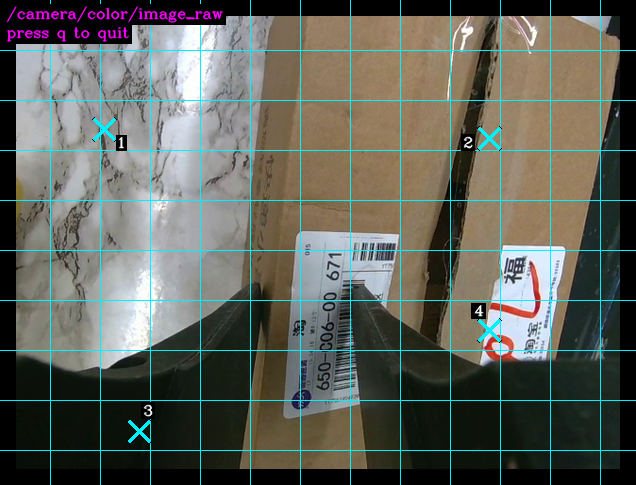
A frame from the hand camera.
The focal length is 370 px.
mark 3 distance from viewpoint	5.3 centimeters
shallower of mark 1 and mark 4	mark 4
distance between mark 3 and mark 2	14.9 centimeters
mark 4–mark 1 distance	21.2 centimeters
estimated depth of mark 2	14.6 centimeters
